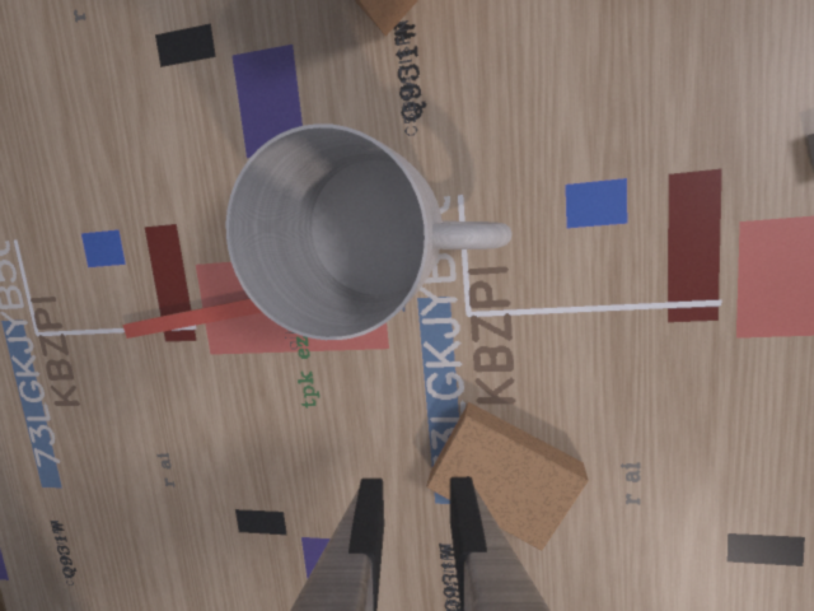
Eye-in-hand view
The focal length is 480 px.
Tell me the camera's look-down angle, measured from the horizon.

74 deg

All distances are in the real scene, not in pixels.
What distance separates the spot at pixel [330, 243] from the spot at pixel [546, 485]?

16.9 centimetres

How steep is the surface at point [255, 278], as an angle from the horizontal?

89 deg

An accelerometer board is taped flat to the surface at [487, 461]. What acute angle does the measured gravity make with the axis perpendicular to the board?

0 deg

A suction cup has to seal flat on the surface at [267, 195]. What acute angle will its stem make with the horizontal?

2 deg

